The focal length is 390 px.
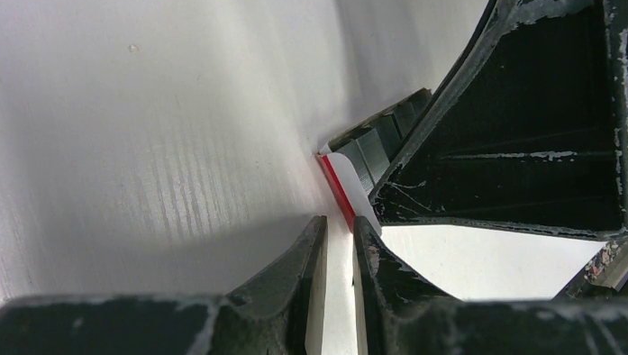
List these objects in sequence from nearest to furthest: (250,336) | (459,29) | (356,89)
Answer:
(250,336) → (356,89) → (459,29)

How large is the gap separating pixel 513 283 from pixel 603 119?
176 mm

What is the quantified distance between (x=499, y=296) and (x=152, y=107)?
0.703ft

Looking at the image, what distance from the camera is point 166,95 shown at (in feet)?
0.405

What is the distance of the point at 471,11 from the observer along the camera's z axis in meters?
0.220

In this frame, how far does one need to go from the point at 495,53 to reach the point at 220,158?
90 mm

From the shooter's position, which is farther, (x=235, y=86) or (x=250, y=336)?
(x=235, y=86)

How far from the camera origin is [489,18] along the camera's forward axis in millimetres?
97

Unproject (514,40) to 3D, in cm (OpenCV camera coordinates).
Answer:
(5.1, -3.5, 9.5)

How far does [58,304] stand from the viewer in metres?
0.035

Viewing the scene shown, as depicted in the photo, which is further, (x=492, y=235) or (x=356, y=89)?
(x=492, y=235)

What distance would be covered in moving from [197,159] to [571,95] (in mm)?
110

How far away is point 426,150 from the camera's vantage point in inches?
4.82

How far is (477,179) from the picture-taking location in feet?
0.384

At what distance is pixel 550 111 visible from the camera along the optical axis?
99 mm

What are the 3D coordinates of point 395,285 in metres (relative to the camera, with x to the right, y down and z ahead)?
(0.017, 0.023, 0.081)

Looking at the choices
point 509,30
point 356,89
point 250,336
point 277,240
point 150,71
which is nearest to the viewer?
point 250,336

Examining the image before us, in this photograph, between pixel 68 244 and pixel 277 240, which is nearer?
pixel 68 244

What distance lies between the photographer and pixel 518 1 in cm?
8.6

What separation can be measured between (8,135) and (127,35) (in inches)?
1.61

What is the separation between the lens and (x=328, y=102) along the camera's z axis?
15.8 cm

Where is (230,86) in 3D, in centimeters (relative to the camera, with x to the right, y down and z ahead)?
(-2.8, -3.1, 13.5)

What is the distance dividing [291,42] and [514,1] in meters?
0.084
